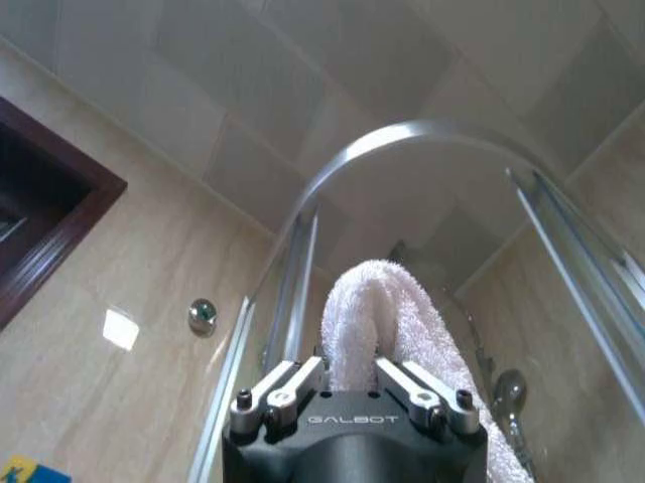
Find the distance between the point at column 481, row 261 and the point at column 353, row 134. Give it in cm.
63.7 centimetres
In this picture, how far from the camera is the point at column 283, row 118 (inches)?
50.2 inches
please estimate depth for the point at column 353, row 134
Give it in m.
1.263 metres
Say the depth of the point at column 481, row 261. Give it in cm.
130.1 centimetres
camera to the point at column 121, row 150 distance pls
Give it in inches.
51.2 inches
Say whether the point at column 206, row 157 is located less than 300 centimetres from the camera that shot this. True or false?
true
